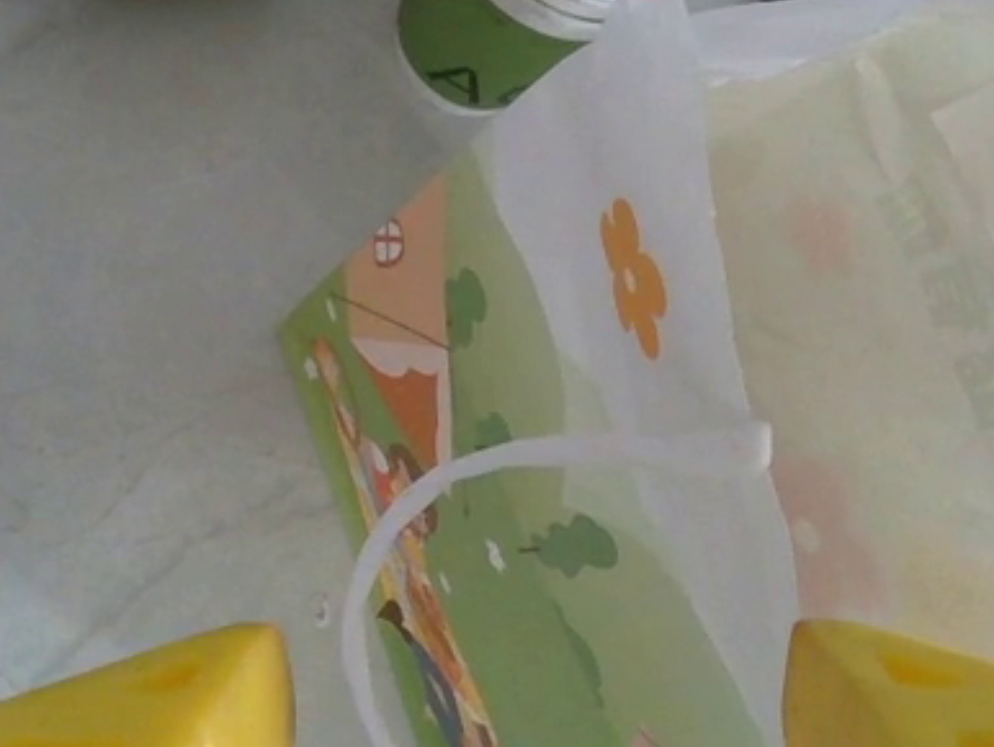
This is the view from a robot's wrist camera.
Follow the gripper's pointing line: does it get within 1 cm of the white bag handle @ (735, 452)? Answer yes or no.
no

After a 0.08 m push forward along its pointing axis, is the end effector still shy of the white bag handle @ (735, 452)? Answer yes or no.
no

